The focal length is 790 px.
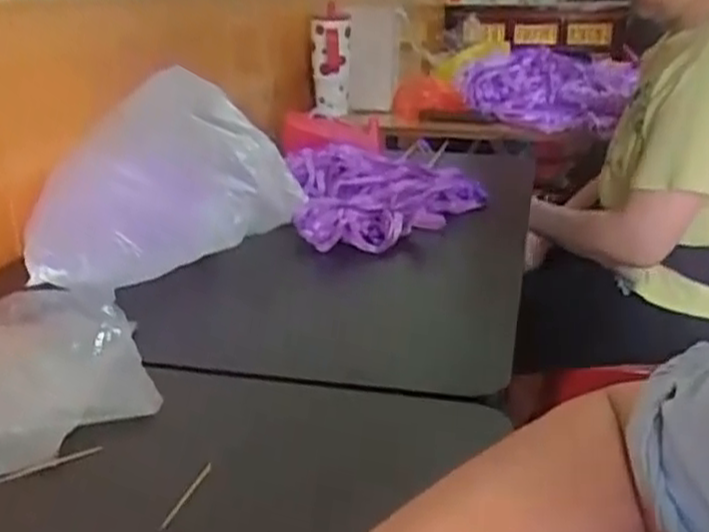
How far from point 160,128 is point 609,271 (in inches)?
28.30

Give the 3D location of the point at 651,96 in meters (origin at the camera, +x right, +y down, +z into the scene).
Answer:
(0.455, -0.260, 1.203)

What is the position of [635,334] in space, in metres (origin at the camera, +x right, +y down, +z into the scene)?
(0.431, 0.105, 1.205)

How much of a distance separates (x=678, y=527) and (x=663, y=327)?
3.222 ft

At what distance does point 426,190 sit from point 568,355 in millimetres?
438

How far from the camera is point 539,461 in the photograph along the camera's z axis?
0.318 m

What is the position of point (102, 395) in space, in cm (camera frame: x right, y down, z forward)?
(-16.6, 8.5, 52.4)

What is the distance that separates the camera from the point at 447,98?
4.999ft

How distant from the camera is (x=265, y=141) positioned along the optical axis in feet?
2.727

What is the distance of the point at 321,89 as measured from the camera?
5.010 ft

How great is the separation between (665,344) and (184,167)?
0.820m

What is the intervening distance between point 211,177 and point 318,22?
0.737 m

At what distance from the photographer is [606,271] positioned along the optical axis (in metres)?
1.170

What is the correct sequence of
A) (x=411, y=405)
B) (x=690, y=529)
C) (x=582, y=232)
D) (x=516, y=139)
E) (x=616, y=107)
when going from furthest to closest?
1. (x=616, y=107)
2. (x=516, y=139)
3. (x=582, y=232)
4. (x=411, y=405)
5. (x=690, y=529)

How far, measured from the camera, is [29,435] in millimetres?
478

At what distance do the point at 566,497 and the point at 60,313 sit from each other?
0.442 m

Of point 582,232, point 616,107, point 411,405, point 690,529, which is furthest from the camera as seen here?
point 616,107

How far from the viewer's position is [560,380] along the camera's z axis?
4.102 feet

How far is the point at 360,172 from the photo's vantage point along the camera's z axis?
0.936m

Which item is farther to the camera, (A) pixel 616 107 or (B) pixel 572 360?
(A) pixel 616 107

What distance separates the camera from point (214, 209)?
29.01 inches

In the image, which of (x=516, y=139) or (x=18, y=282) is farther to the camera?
(x=516, y=139)

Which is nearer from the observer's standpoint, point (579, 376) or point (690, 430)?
point (690, 430)
